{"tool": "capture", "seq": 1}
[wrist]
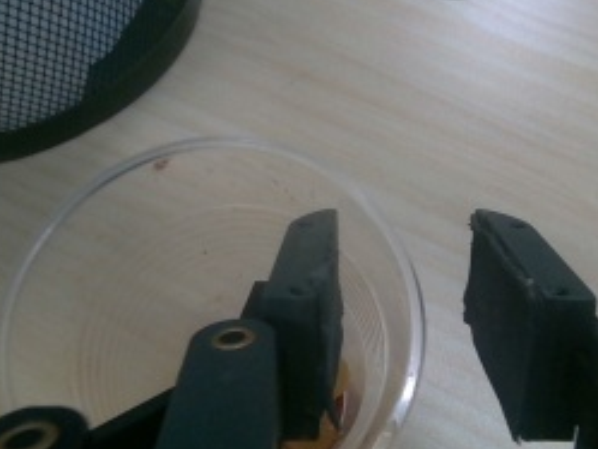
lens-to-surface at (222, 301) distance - 191 mm
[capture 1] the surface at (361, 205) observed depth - 201 mm
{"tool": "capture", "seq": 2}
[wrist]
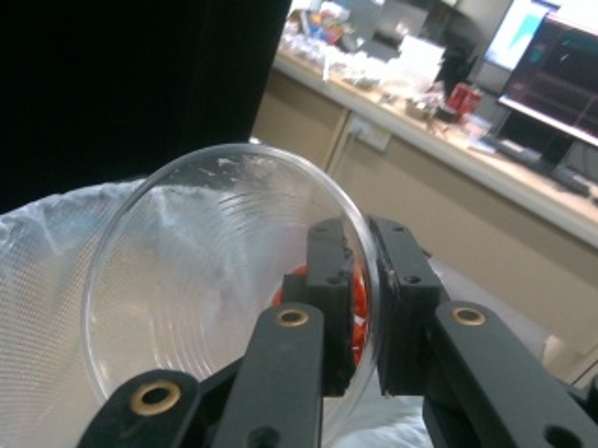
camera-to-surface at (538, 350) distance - 1820 mm
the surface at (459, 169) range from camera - 1374 mm
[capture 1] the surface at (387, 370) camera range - 175 mm
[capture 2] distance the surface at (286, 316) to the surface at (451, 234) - 1517 mm
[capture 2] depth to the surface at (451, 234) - 1479 mm
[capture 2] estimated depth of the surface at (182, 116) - 1106 mm
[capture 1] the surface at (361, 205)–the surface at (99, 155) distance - 108 mm
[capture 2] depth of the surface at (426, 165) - 1451 mm
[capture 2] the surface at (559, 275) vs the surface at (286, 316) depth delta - 1229 mm
